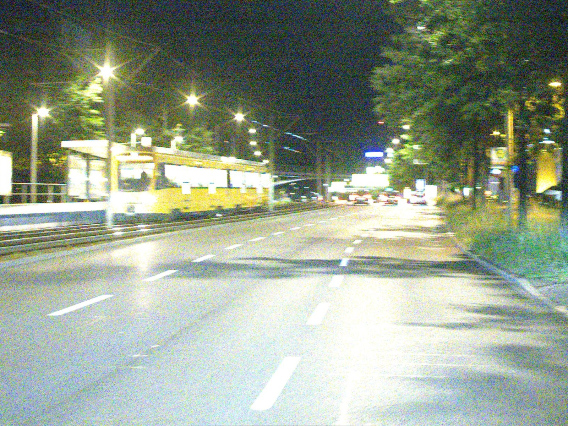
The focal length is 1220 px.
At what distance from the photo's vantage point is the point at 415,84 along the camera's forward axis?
52.4 metres

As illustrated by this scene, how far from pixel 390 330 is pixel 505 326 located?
1.56 metres

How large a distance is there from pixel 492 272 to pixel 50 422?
1811 centimetres

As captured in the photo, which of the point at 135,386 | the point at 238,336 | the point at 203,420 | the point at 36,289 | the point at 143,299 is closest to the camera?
the point at 203,420

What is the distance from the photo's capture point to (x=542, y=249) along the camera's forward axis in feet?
82.5

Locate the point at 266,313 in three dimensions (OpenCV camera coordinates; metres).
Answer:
(-0.23, 1.31, 15.93)

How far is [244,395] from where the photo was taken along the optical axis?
950 centimetres

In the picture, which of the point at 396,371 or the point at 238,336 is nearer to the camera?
the point at 396,371

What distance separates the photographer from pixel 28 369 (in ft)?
34.8

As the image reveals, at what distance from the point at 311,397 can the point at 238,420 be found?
1.19 m

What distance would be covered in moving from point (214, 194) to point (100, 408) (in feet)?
198

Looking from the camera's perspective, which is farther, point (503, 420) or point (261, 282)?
point (261, 282)

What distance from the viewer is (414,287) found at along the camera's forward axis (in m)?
21.1

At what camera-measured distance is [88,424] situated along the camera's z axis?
8.19 metres

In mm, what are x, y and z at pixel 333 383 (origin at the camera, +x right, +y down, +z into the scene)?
(415, 1430, 10279)

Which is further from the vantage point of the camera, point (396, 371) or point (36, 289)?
point (36, 289)

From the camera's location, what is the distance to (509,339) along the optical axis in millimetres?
13575

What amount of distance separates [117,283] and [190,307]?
388 centimetres

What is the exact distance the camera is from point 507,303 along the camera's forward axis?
59.9 feet

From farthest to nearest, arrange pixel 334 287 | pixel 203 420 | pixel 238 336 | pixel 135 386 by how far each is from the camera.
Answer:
pixel 334 287, pixel 238 336, pixel 135 386, pixel 203 420

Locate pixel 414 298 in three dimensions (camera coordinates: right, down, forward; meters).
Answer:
(2.02, 1.32, 18.87)

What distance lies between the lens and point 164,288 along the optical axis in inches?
773

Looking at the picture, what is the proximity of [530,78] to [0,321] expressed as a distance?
19916 mm
